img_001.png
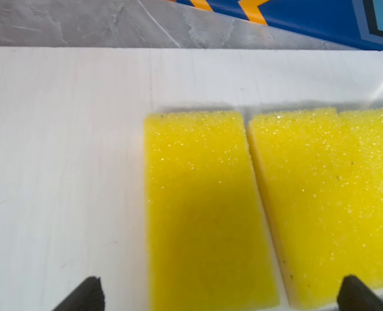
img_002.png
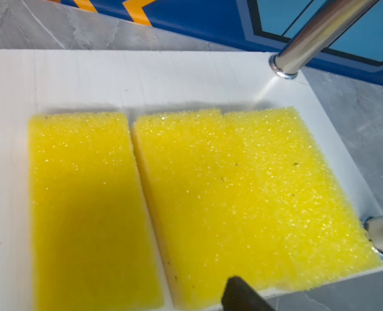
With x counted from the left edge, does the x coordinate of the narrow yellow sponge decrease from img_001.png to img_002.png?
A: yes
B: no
A
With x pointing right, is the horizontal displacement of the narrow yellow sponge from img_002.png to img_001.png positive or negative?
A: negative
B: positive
B
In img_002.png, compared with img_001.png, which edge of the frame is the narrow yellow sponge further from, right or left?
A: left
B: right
B
